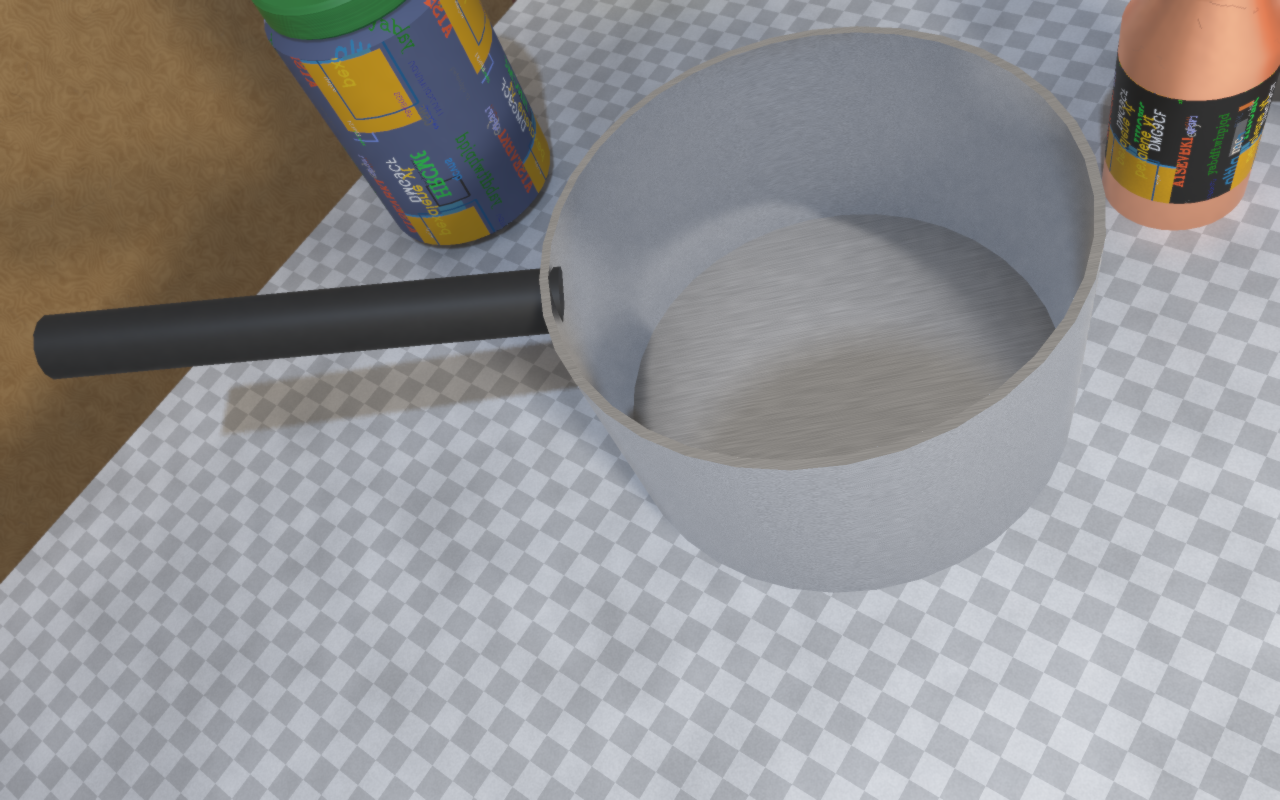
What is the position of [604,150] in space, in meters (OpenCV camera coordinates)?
(-0.012, -0.086, 0.371)

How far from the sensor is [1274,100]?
1.370ft

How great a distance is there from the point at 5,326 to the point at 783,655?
0.583m

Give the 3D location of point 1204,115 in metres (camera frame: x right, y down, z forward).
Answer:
(0.185, -0.093, 0.352)

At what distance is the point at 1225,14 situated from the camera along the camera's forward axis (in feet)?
1.079

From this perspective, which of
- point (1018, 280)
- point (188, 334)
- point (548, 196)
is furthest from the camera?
point (548, 196)

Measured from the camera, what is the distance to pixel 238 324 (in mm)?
347

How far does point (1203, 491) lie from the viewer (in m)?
0.348

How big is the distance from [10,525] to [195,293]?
0.671 feet

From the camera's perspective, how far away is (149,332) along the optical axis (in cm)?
34.8

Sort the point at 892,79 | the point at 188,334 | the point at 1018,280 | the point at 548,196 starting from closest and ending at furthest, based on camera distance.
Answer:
the point at 188,334, the point at 892,79, the point at 1018,280, the point at 548,196

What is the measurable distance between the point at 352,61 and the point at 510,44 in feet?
0.585

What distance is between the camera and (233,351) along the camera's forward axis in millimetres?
350

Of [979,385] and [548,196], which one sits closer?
[979,385]

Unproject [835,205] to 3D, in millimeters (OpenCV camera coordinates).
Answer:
(79, -79, 437)

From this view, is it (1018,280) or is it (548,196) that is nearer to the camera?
(1018,280)

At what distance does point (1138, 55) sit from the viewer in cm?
35.0

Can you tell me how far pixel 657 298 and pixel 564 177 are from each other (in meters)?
0.104

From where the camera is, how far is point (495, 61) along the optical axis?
44.6 centimetres

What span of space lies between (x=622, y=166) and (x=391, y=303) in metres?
0.097

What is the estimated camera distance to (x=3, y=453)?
0.726m

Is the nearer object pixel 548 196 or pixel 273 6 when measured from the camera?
pixel 273 6

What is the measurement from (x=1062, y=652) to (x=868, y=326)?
0.138m
